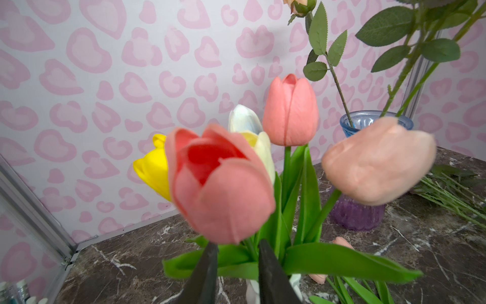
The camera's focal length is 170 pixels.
Turning the picture 90 degrees clockwise into portrait, which half would hold the salmon-pink tulip at (375,165), the bottom or top?
a. top
b. bottom
b
Which is nearer the left edge of the frame, the pink tulip at (291,116) or the salmon-pink tulip at (375,165)?
a. the pink tulip
b. the salmon-pink tulip
a
Scanning the image from right to left, is the yellow tulip at (150,167) passed before the pink tulip at (291,116)?
a. no
b. yes
a
If the robot shifts sideways to the camera's right, does it go away from or toward the yellow tulip at (150,167)?
a. away from
b. toward
a
If the gripper ignored the item closer to the image's bottom edge, which of the salmon-pink tulip at (375,165) or the pink tulip at (291,116) would it pick?
a. the pink tulip
b. the salmon-pink tulip
a
